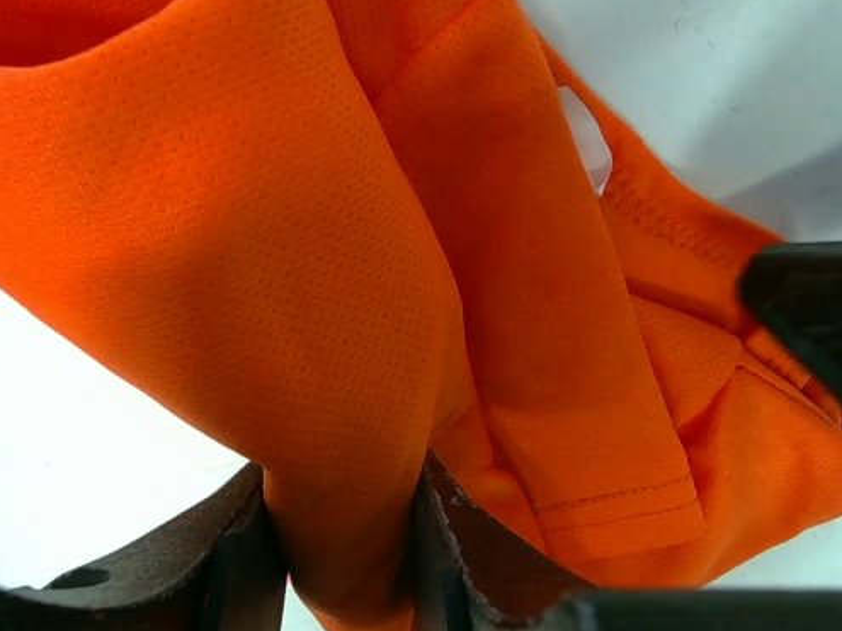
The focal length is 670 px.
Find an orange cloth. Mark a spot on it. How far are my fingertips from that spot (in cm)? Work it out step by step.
Where the fingertips would meet: at (352, 459), depth ≈ 14.9 cm
Orange cloth: at (291, 193), depth ≈ 9.5 cm
Forward = object depth − fingertip depth = 9.5 − 14.9 = -5.4 cm
Right of the fingertips ≈ -0.6 cm
Down from the fingertips ≈ -4.4 cm
Straight-line distance = √(forward² + right² + down²) = √((-5.4)² + (-0.6)² + (-4.4)²) = 7.0 cm
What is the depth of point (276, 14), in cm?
9.1
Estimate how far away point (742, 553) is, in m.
0.185
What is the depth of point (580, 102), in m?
0.136
